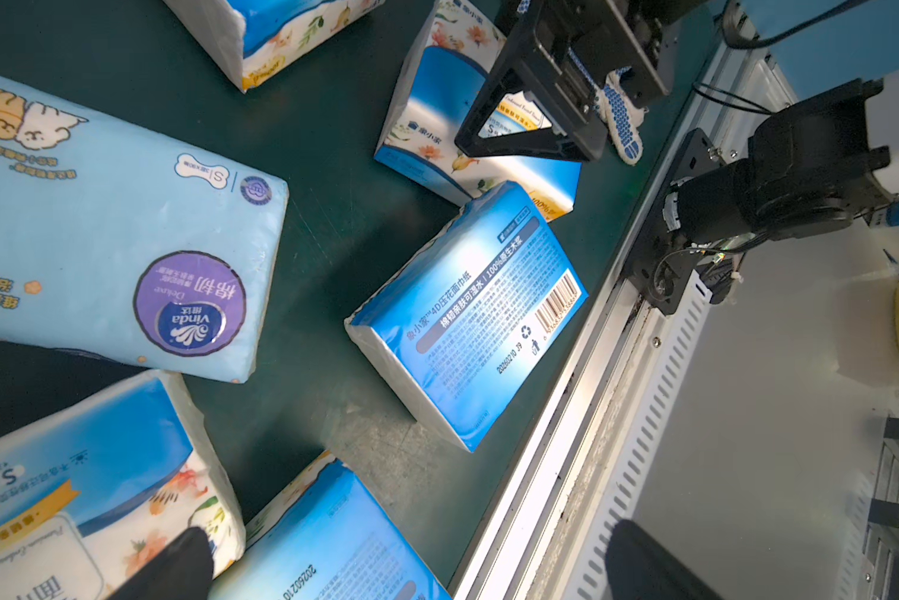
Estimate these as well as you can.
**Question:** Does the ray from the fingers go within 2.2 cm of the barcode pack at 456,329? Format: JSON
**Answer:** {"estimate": false}

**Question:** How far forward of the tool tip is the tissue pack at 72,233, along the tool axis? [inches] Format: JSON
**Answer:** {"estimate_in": 3.8}

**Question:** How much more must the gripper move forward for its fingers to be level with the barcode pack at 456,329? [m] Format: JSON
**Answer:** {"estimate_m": 0.127}

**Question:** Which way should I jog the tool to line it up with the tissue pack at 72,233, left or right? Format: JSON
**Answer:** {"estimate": "left"}

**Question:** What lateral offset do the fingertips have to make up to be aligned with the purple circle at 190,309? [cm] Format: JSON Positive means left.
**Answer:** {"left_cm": 9.8}

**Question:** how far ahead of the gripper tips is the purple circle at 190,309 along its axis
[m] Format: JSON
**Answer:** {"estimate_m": 0.096}

